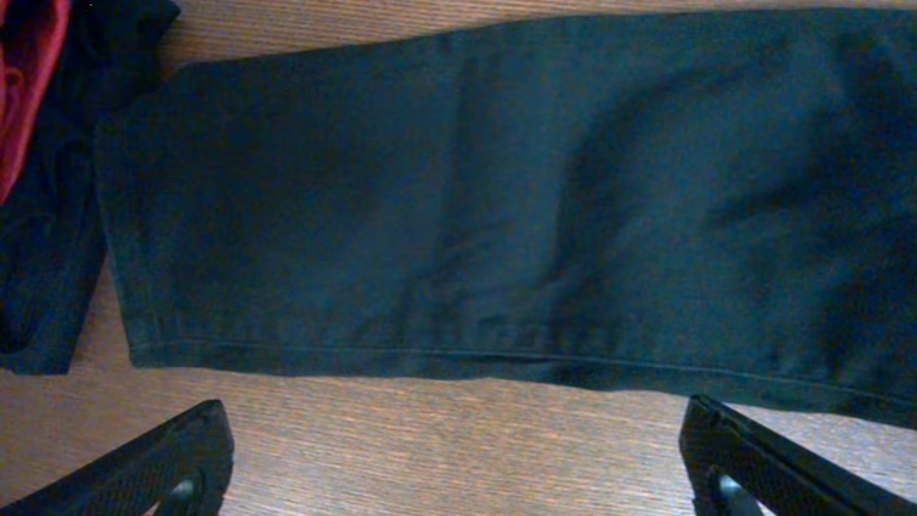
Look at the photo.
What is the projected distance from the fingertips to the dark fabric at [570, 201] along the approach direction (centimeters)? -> Around 11.8cm
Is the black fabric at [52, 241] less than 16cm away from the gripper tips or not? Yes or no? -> No
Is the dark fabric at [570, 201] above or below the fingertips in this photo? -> Above
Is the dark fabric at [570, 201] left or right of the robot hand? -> Right
